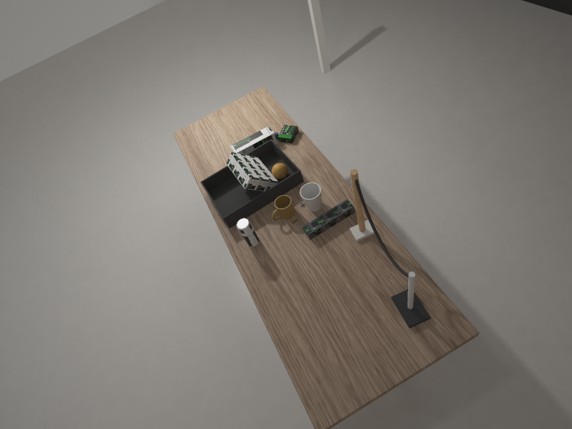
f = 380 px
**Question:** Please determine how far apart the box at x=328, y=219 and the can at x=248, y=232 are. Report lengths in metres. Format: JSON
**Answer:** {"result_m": 0.31}

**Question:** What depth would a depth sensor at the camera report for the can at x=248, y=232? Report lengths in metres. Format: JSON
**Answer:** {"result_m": 1.45}

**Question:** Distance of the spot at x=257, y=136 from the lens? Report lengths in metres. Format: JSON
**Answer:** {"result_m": 1.80}

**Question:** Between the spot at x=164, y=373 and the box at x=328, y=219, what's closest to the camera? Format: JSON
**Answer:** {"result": "box at x=328, y=219"}

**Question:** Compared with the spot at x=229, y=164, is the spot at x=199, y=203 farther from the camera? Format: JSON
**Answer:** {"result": true}

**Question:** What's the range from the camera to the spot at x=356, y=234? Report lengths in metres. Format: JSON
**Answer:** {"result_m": 1.43}

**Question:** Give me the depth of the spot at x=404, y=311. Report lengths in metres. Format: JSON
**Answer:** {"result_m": 1.22}

